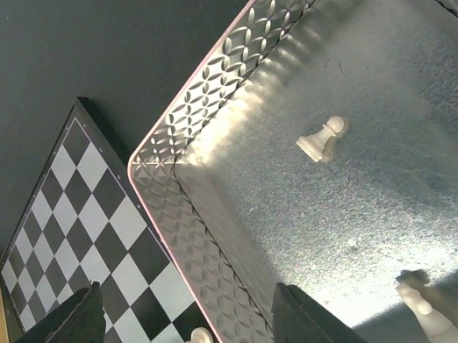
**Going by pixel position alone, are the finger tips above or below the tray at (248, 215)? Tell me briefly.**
In the image, the finger tips are below the tray at (248, 215).

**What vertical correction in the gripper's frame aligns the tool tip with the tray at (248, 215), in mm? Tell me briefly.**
You'd move 39 mm down.

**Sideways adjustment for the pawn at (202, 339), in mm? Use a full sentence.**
The TCP must translate sideways to align with the pawn at (202, 339), by 11 mm right.

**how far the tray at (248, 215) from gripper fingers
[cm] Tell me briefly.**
The tray at (248, 215) lies roughly 12.7 cm from the fingertips.

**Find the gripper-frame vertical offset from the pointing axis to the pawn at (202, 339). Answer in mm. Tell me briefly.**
Go 114 mm down.

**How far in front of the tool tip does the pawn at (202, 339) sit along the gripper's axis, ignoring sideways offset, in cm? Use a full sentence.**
Ignoring sideways offset, the pawn at (202, 339) is ahead of the fingertips along the tool axis by 8.4 cm.

